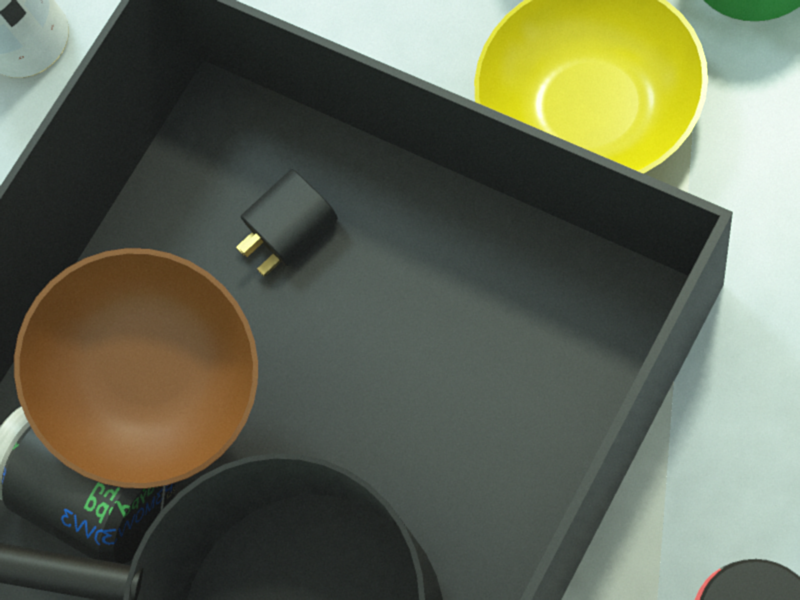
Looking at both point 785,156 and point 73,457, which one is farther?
point 785,156

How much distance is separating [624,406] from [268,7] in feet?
1.406

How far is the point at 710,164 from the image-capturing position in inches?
36.18

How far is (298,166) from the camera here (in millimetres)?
966

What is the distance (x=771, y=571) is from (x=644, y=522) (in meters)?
0.139

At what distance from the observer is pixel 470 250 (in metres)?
0.925

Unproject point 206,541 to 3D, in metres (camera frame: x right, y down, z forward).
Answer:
(-0.119, 0.148, 0.872)

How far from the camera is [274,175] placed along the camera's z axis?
3.173 feet

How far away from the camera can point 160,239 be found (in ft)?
3.169

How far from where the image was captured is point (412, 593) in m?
0.855

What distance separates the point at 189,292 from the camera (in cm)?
84.7

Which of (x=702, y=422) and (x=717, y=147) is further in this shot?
(x=717, y=147)

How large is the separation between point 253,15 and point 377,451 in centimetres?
28.1

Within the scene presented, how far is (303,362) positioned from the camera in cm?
91.9

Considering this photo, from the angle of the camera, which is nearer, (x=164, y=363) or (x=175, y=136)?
(x=164, y=363)

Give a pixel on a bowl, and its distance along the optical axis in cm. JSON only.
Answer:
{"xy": [136, 368], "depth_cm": 86.2}

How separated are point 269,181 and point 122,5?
0.154m

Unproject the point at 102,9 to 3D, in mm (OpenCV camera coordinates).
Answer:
(-217, -212, 1039)
